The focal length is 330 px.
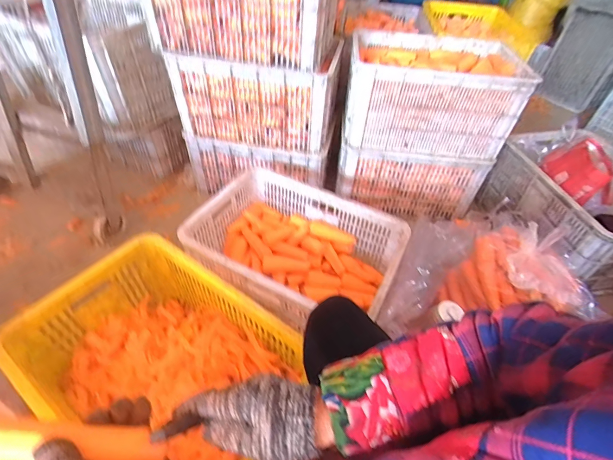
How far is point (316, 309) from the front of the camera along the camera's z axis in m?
0.56

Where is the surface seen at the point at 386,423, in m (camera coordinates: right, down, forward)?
(0.069, 0.168, 0.288)

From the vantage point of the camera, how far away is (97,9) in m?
1.33

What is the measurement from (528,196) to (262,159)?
925mm

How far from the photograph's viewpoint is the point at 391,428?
28.9 centimetres

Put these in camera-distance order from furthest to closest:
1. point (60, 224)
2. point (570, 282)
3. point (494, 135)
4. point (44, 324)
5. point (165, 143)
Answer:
point (165, 143) → point (60, 224) → point (494, 135) → point (570, 282) → point (44, 324)

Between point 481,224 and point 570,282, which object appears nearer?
point 570,282

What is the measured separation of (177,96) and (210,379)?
0.87m

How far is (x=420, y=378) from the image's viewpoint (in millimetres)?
301

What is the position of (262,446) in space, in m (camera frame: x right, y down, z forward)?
(-0.037, 0.182, 0.278)

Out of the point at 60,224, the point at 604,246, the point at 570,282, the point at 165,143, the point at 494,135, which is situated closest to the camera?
the point at 570,282

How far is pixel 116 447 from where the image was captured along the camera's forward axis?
288mm

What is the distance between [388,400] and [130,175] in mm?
1460

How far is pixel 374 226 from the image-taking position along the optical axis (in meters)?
0.95

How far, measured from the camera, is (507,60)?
102.4cm

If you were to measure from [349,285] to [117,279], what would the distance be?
60.5cm

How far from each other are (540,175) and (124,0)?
1.64 metres

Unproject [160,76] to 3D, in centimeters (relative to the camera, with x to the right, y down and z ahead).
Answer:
(-51.2, -53.8, 116.0)

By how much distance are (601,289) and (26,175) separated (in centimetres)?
189.6

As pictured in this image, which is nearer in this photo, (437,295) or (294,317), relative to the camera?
(294,317)

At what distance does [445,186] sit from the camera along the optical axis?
4.016 feet

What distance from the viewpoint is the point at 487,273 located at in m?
0.84

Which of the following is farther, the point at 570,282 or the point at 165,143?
the point at 165,143
